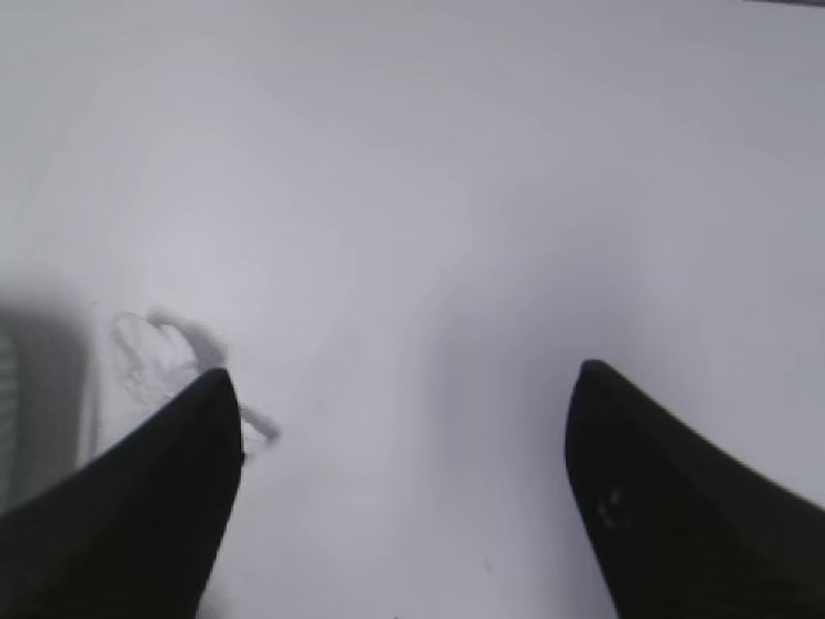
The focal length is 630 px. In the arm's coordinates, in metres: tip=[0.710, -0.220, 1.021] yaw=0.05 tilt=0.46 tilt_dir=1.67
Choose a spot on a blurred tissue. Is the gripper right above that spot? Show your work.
Blurred tissue: pixel (161, 355)
Spot straight below the gripper: (411, 344)
Gap right in the image ≈ -0.130 m
Gap up in the image ≈ -0.003 m
Image right, in the arm's axes = (cos(yaw), sin(yaw)) = (cos(0.05), sin(0.05)) = (0.999, 0.050)
Image up, in the arm's axes = (-sin(yaw), cos(yaw)) = (-0.050, 0.999)
Move = gap right × image right + gap up × image up = -0.130 × (0.999, 0.050) + (-0.003) × (-0.050, 0.999) = (-0.130, -0.009) m
Target = tip + move = (0.710, -0.220) + (-0.130, -0.009) = (0.580, -0.229) m
Length of the move = √((-0.130)² + (-0.009)²) = 0.130 m
Lined up (within 0.02 m)? 0.130 ≥ 0.02, so no
